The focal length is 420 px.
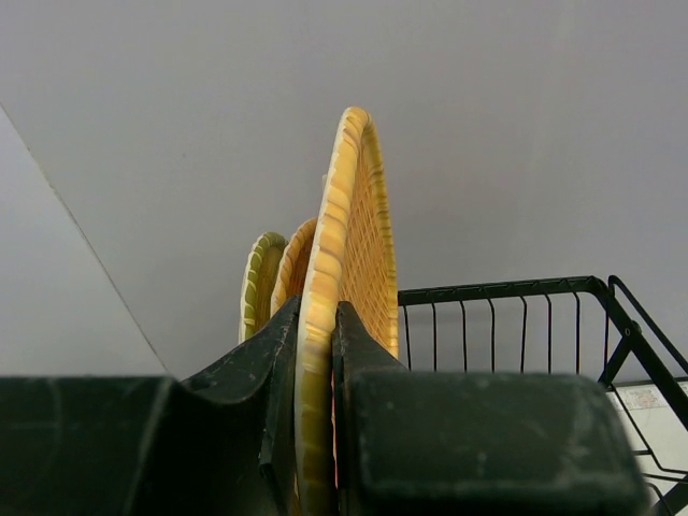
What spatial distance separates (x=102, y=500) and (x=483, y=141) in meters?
0.341

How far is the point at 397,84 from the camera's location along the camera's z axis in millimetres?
295

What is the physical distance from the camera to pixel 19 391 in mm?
33

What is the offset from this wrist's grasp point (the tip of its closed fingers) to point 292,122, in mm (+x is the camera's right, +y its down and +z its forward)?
(-26, -119, 158)

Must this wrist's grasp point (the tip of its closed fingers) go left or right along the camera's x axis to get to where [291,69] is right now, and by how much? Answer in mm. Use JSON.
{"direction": "left", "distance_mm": 25}

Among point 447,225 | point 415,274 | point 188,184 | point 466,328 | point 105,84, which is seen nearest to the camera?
point 105,84

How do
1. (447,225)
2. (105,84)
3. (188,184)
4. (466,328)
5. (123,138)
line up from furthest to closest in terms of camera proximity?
(466,328) > (447,225) > (188,184) > (123,138) > (105,84)

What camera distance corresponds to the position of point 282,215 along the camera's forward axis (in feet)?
1.171

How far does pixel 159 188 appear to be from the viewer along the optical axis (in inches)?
13.11

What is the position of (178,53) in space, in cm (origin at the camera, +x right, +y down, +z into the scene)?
(-10.3, -13.7, 27.4)

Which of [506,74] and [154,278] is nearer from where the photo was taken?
[506,74]

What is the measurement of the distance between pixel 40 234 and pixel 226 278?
150mm

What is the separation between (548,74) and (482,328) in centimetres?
26.8

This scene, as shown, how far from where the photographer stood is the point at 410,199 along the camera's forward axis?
355 millimetres

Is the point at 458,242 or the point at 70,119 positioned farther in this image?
the point at 458,242

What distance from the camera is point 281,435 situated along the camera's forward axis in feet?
0.288

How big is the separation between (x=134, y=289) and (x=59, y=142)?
0.481ft

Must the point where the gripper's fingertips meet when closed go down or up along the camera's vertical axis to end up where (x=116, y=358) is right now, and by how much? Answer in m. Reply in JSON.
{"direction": "down", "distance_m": 0.076}

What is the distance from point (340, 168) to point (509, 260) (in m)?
0.304

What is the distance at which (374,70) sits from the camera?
0.946 ft

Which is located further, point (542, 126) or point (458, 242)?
point (458, 242)

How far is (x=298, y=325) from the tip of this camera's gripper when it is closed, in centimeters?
3.5

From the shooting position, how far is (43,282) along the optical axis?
33.2 cm

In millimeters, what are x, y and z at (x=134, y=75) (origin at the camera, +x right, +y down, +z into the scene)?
(-135, -125, 280)

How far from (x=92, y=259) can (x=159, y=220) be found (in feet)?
0.247

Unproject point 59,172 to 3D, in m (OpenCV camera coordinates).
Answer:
(-0.211, -0.068, 0.319)

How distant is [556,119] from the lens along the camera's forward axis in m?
0.315
